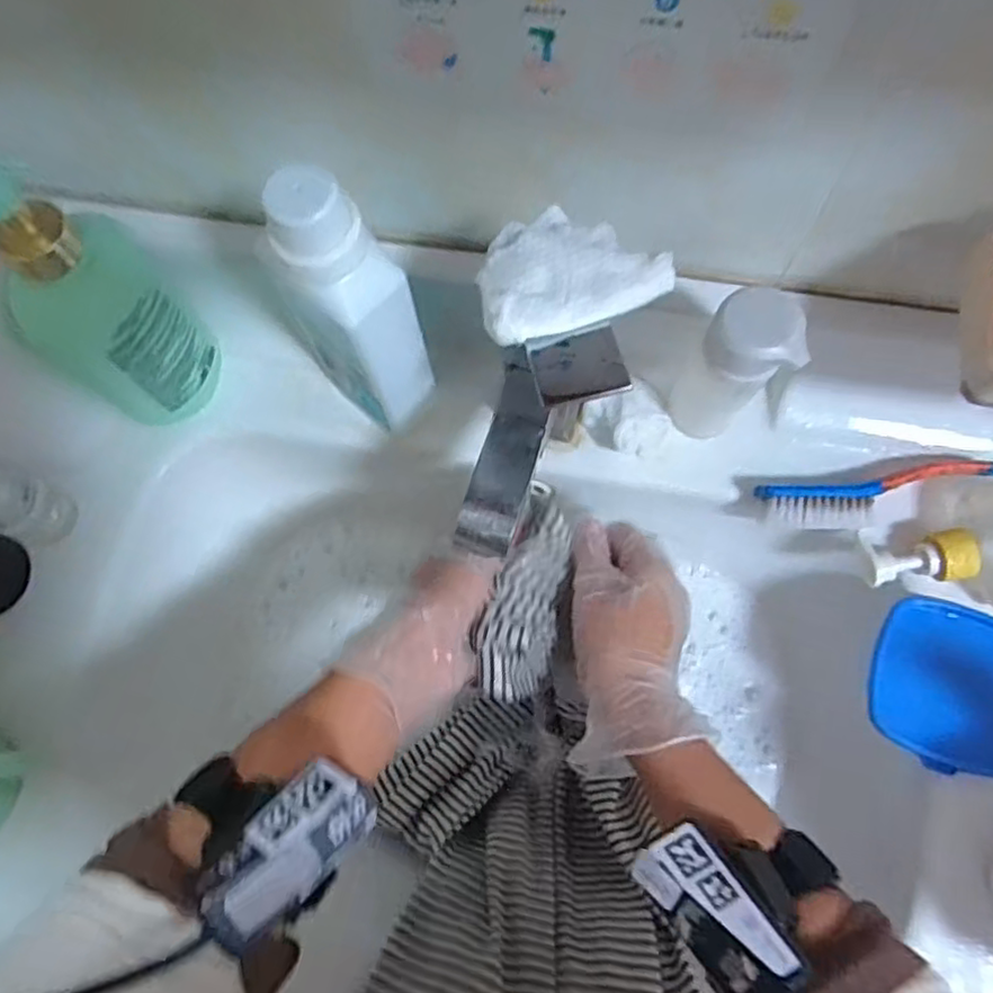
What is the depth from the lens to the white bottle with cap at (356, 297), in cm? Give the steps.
Opposite edges: (264, 185), (422, 404)
Actual size across the view ≈ 14.8 cm
Size in the image = √((422 - 264)² + (404 - 185)²) = 270 px
Focal length ≈ 720 px
Depth = focal length · actual size / size in the image = 720 · 14.8 / 270 = 39.5 cm
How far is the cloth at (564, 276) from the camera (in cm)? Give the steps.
Opposite edges: (482, 319), (672, 257)
Actual size across the view ≈ 9.3 cm
Size in the image = √((672 - 482)² + (319 - 257)²) = 200 px
Depth = focal length · actual size / size in the image = 720 · 9.3 / 200 = 33.5 cm
